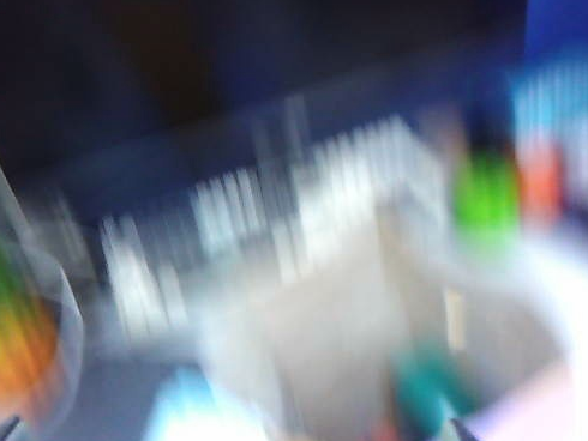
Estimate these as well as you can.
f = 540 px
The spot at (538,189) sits 67.1 cm from the camera.
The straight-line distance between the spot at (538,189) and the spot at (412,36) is 24.3 cm.
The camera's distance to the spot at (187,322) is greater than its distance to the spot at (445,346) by 28.6 cm.
